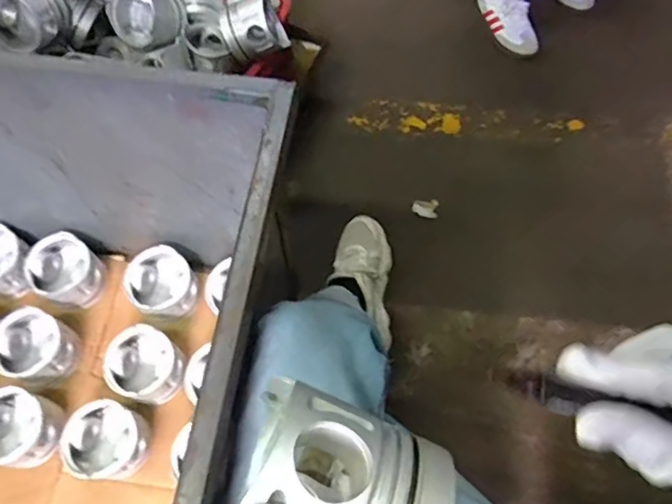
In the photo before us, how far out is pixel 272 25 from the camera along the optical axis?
0.998 meters

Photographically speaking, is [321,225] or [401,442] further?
[321,225]

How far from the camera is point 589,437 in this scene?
26.2 cm

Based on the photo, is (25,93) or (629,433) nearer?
(629,433)

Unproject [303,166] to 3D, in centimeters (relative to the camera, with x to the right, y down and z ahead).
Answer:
(-6.8, -18.2, 118.3)

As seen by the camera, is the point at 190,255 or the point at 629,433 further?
the point at 190,255

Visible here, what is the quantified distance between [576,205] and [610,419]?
97.5 cm

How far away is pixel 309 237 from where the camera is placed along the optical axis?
3.982 feet

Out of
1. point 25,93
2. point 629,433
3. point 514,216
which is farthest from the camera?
point 514,216

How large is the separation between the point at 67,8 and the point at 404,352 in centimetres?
85.9

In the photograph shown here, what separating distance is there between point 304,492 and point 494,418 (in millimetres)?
926

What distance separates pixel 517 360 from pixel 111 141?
81.8 centimetres

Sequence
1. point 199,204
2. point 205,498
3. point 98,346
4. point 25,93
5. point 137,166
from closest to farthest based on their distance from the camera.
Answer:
point 205,498
point 25,93
point 137,166
point 199,204
point 98,346

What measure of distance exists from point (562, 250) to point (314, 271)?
51.9 cm

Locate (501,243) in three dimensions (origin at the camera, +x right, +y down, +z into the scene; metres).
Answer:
(0.349, -0.018, 1.178)

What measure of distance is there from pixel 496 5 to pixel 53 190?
3.398 ft

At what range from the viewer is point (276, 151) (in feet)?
1.673

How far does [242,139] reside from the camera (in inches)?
23.59

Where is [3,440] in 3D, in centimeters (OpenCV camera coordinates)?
(-48.2, 27.3, 80.7)

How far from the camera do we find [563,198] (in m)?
1.142

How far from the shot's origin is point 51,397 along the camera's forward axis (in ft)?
2.888

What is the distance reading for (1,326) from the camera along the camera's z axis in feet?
2.712

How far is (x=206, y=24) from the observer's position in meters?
1.037
